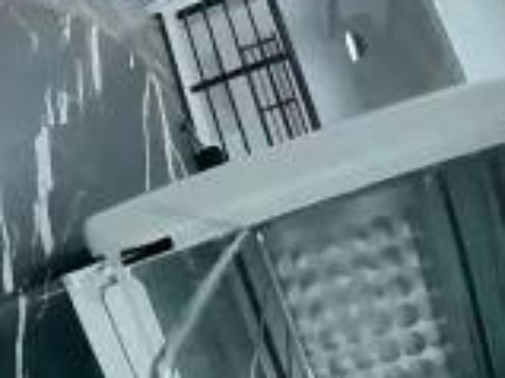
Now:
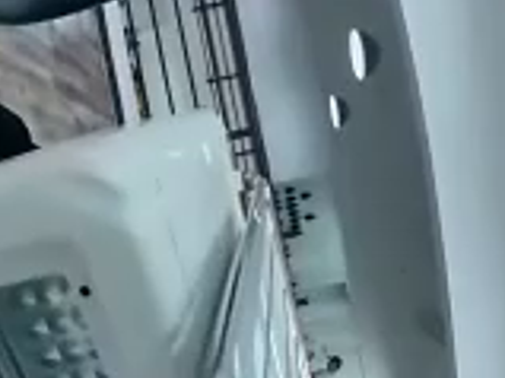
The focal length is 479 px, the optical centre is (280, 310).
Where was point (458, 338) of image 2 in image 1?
out of view
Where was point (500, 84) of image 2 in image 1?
out of view
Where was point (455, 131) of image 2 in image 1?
out of view
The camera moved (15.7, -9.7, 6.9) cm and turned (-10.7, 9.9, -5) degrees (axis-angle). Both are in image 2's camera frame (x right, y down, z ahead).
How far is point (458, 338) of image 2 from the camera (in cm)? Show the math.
In image 1: out of view, so can't triangulate
Depth by eye: about 357.7 cm
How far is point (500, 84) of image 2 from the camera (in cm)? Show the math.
In image 1: out of view, so can't triangulate
Depth by eye: about 307.6 cm
